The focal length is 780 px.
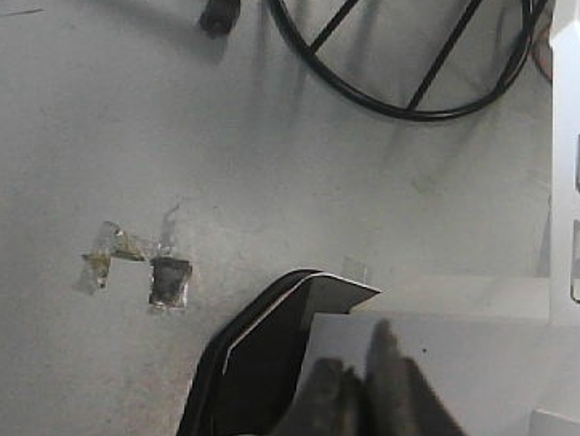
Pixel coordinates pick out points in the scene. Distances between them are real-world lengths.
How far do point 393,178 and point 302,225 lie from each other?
0.172m

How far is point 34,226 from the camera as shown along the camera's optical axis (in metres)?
1.037

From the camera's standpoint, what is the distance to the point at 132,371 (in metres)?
1.020

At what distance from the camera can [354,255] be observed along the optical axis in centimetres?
115.5

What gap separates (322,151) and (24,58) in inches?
16.66

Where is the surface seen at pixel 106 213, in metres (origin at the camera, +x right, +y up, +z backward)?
(-0.240, 0.005, -1.068)

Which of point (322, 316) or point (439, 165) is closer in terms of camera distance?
point (322, 316)

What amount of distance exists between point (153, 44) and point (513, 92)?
0.595 m

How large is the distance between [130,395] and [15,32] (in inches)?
19.85

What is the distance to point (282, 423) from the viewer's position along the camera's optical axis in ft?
0.331

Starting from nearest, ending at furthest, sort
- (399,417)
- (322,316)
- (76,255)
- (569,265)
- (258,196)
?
(399,417), (569,265), (322,316), (76,255), (258,196)

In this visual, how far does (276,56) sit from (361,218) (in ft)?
0.909

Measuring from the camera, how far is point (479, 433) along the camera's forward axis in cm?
60.5

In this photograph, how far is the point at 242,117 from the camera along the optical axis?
45.78 inches

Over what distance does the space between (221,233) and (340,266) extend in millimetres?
178

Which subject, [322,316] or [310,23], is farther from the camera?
[310,23]

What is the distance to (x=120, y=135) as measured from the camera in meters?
1.104

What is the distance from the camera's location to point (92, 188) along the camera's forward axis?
107.2cm

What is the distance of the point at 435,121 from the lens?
1255 millimetres

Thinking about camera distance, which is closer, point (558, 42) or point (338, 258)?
point (558, 42)

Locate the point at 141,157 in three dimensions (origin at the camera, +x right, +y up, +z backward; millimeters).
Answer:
(-201, 82, -1103)

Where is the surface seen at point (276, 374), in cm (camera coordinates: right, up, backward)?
(-1.6, -18.7, -94.2)

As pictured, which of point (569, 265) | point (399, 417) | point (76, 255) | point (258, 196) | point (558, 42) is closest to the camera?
point (399, 417)
